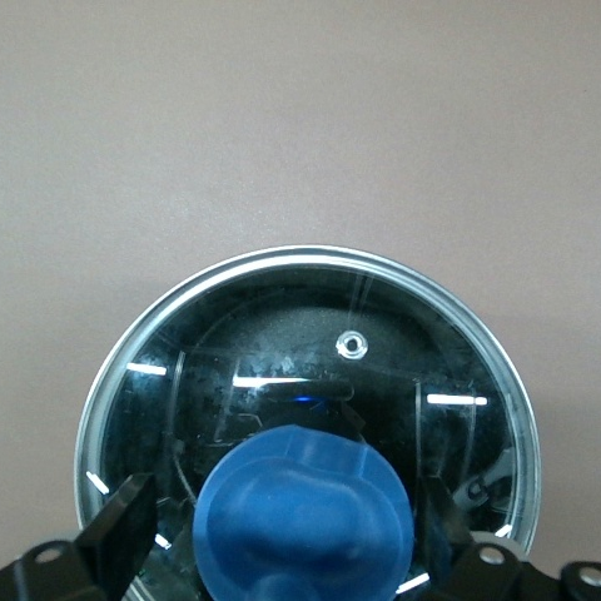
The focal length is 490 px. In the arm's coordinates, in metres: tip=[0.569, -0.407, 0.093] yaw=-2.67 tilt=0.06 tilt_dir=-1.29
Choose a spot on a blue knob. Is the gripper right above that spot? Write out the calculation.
Blue knob: pixel (301, 512)
Going straight down, the gripper lands at: (287, 489)
Offset right in the picture ≈ 0.005 m
Offset up in the picture ≈ 0.005 m (measured in the arm's xy plane; from this camera angle, the point appears below the landing spot)
Picture right, in the arm's axes = (cos(yaw), sin(yaw)) = (cos(-2.67), sin(-2.67)) = (-0.891, -0.454)
Picture up, in the arm's axes = (-sin(yaw), cos(yaw)) = (0.454, -0.891)
Move = offset right * picture right + offset up * picture up = 0.005 * (-0.891, -0.454) + 0.005 * (0.454, -0.891) = (-0.002, -0.007) m
New position = tip + move = (0.569, -0.407) + (-0.002, -0.007) = (0.567, -0.414) m
Length of the move = sqrt((-0.002)^2 + (-0.007)^2) = 0.007 m
Lined up (within 0.02 m)? 0.007 < 0.02, so yes
